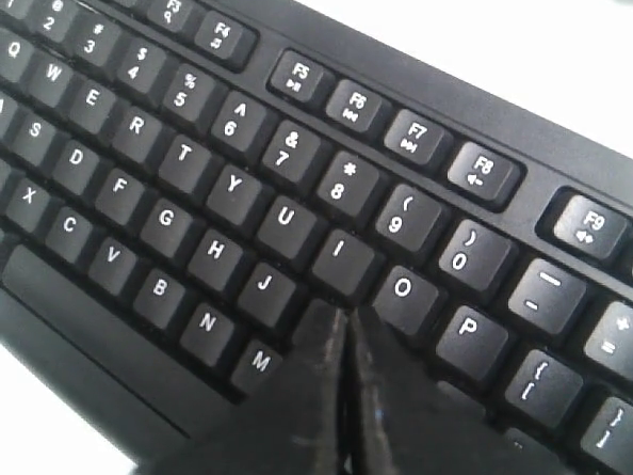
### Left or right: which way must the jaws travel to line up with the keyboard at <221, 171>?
left

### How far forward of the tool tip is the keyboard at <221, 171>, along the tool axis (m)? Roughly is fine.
0.05 m

